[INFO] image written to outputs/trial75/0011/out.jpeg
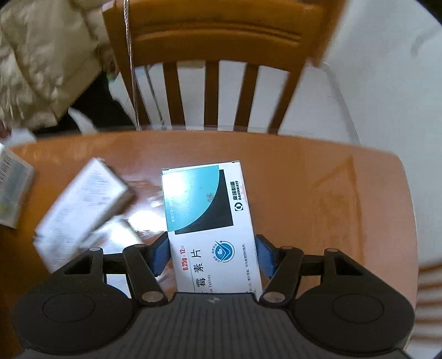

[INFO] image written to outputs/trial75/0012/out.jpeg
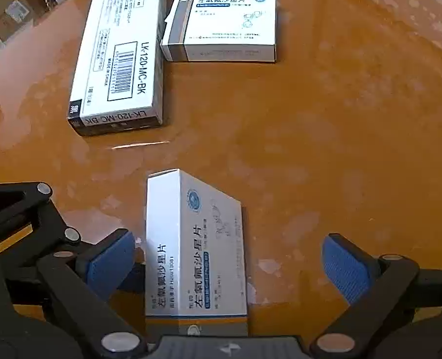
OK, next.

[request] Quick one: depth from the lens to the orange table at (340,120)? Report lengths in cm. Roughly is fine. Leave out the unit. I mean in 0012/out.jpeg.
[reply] 25
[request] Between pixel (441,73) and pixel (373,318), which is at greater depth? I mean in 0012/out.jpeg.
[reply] pixel (441,73)
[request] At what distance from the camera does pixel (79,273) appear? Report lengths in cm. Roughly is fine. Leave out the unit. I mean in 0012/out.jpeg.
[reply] 10
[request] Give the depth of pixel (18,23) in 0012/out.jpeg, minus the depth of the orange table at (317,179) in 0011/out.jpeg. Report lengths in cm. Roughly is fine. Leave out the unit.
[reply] 91
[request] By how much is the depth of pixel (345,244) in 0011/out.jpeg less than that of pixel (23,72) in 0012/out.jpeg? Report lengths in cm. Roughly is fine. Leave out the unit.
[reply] 6
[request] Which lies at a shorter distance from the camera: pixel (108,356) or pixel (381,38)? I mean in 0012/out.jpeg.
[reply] pixel (108,356)
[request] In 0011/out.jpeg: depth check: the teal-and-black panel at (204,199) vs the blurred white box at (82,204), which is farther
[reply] blurred white box
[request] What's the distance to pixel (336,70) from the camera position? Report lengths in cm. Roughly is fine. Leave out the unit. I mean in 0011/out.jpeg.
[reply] 120
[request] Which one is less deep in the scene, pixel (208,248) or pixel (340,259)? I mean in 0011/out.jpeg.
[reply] pixel (340,259)
